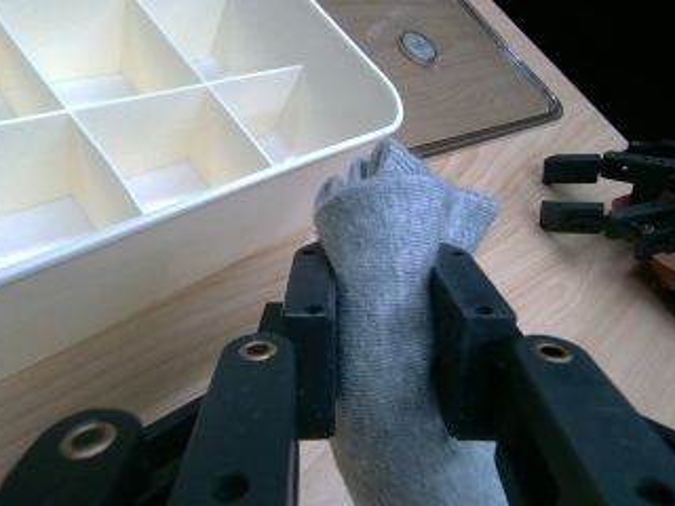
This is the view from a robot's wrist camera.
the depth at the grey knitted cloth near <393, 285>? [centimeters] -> 9.2cm.
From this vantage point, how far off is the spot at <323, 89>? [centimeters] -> 28.0cm.
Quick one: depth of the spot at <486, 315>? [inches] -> 3.1in.
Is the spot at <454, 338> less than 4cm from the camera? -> No.
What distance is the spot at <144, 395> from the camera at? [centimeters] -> 21.6cm.
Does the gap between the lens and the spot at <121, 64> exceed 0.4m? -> No.
